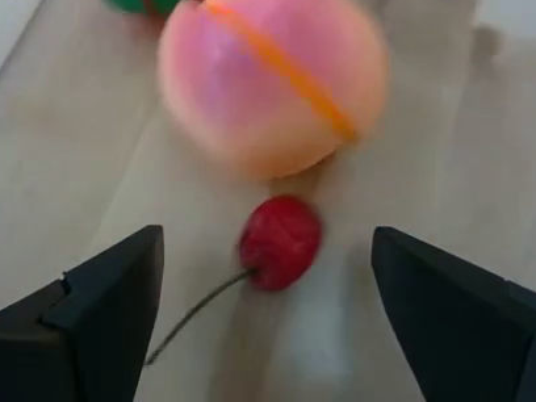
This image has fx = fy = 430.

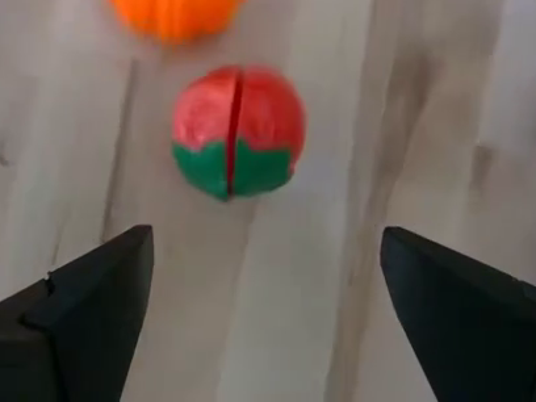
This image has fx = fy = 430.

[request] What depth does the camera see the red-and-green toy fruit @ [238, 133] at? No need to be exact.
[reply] 123 mm
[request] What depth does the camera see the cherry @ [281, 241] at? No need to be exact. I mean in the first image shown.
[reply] 104 mm
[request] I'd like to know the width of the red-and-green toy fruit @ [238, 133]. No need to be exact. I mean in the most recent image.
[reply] 41 mm
